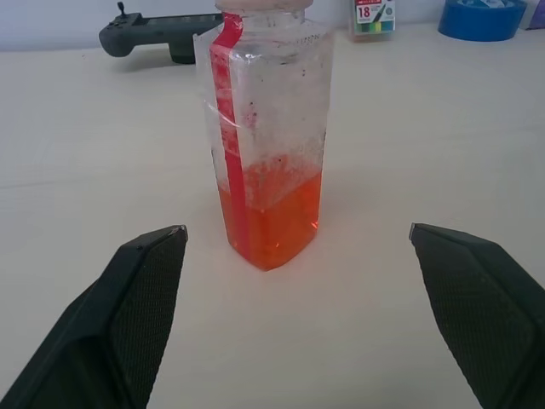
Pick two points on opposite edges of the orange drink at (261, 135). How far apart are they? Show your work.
Physical span ≈ 6.1 cm
Edges: (209, 135), (325, 135)
Span in the image = 325 - 209 = 116 px
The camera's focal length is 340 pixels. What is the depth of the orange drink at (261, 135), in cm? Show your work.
Distance from the camera = focal length · physical span / span in the image = 340 · 6.1 / 116 = 17.9 cm
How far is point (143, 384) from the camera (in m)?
0.070
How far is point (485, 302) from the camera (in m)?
0.068
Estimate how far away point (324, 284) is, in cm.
19.8
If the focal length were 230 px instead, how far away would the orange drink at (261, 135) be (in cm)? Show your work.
Distance from the camera = focal length · physical span / span in the image = 230 · 6.1 / 116 = 12.1 cm
